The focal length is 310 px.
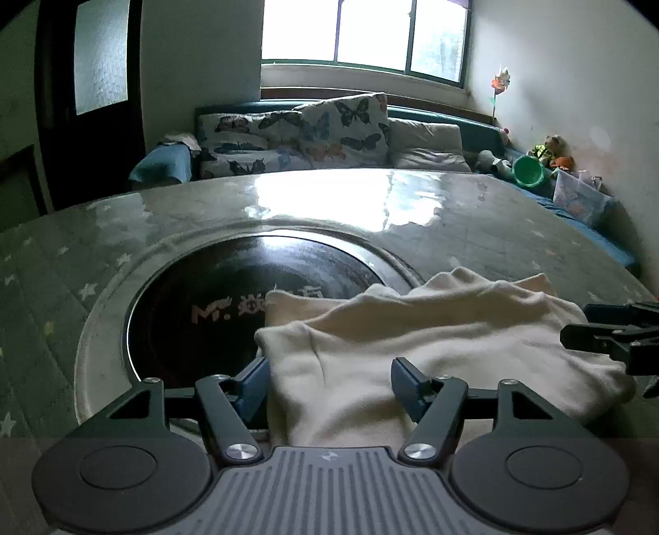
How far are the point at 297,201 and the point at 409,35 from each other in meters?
2.90

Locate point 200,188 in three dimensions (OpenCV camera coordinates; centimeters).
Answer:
(-21.4, -16.5, 44.7)

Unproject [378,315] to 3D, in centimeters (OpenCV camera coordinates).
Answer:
(3.3, 1.8, 21.5)

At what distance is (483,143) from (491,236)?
220.0cm

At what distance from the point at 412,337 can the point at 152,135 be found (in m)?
2.04

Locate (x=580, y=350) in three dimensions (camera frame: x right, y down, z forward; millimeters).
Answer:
(185, 45, 169)

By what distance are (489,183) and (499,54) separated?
8.449 feet

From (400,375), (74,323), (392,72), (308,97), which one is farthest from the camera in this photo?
(392,72)

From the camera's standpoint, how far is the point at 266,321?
215 mm

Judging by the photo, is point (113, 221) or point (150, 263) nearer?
point (150, 263)

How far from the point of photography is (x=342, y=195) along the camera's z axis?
43.8 centimetres

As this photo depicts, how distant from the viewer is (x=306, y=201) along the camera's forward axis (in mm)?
412

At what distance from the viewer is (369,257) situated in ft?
1.03

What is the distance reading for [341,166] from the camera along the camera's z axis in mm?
1672

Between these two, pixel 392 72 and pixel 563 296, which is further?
pixel 392 72

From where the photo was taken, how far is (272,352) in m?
0.18

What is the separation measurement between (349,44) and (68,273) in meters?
2.83

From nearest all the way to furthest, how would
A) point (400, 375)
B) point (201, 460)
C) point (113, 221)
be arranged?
point (201, 460)
point (400, 375)
point (113, 221)

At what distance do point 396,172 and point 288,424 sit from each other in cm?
53.1

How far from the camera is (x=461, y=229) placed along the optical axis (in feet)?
1.26

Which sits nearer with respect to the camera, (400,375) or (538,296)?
(400,375)

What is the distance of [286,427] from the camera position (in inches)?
5.88

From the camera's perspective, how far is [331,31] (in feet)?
6.38
